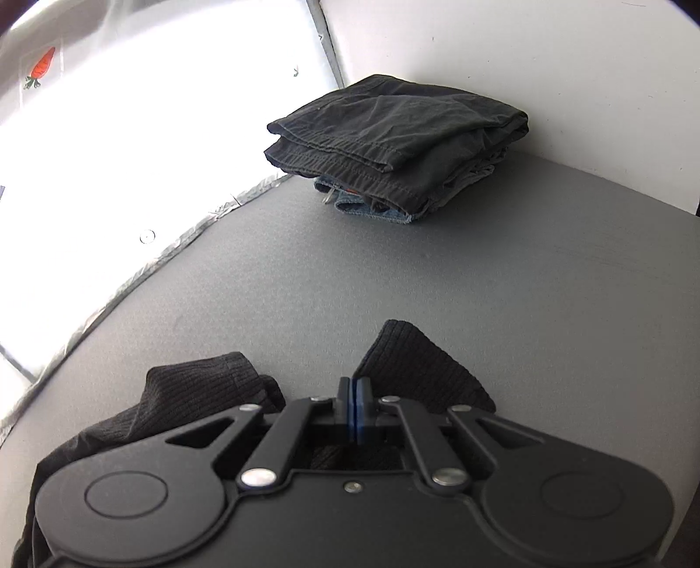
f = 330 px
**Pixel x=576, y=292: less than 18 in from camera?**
Yes

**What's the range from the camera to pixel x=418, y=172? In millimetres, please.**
280 mm

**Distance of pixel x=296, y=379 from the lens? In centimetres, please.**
27.4 cm

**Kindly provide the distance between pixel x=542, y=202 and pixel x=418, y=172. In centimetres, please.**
20.3 cm

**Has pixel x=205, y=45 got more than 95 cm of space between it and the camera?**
No

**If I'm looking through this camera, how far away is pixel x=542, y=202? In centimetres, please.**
36.2 cm

